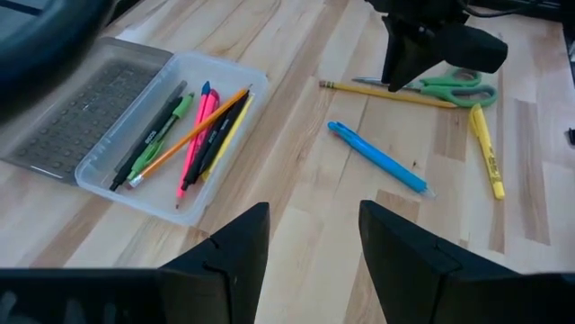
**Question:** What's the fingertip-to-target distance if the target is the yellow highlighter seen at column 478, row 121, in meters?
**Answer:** 0.359 m

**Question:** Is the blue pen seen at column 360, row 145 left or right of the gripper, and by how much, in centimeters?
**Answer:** right: 7.3 cm

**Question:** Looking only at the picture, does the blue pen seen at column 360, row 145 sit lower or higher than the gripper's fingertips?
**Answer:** higher

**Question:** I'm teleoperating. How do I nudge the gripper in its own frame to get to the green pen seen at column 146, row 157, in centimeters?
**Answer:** left: 17.4 cm, down: 5.0 cm, forward: 21.6 cm

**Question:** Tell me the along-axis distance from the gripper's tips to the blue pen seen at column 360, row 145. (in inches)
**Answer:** 9.3 in

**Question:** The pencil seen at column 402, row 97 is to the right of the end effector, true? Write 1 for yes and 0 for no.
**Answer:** 1

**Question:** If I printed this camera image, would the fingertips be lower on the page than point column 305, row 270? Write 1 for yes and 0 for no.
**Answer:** 0

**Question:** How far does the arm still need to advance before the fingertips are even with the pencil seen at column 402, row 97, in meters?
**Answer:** 0.311 m

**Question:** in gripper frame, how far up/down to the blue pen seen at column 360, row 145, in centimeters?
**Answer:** down: 4.1 cm

